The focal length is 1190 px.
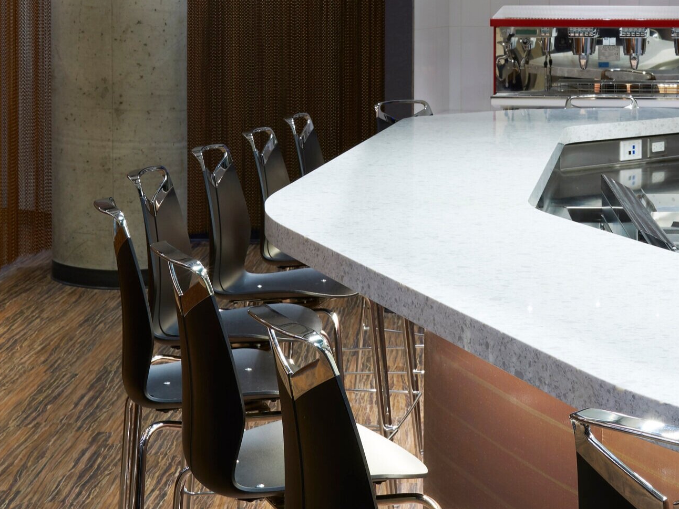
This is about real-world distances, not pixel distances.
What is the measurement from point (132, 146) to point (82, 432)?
2150mm

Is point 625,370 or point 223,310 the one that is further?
point 223,310

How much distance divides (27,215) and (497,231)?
4715mm

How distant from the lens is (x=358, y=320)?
5218 mm

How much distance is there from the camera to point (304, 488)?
4.40 ft

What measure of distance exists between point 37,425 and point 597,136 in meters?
2.06

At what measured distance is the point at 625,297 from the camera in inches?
59.8

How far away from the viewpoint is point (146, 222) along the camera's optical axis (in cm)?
246

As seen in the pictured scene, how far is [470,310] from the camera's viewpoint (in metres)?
1.47

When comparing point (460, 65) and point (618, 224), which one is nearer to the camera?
point (618, 224)

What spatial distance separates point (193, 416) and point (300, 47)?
17.8ft

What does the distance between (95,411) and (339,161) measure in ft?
4.89

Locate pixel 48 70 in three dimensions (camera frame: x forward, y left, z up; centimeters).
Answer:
(642, 154, 98)

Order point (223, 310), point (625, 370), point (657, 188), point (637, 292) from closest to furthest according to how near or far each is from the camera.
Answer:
point (625, 370), point (637, 292), point (223, 310), point (657, 188)

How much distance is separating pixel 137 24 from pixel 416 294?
434 cm

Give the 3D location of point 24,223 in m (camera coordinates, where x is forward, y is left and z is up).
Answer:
(6.35, 1.64, 0.17)

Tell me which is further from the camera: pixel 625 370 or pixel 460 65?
pixel 460 65

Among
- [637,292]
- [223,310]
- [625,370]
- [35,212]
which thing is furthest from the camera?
[35,212]

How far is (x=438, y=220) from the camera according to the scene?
216 centimetres

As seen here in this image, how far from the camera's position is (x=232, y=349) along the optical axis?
7.78ft

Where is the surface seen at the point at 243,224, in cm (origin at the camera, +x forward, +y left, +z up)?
(305, 24, 8)

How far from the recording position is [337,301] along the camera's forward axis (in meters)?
5.01

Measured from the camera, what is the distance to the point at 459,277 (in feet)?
5.45
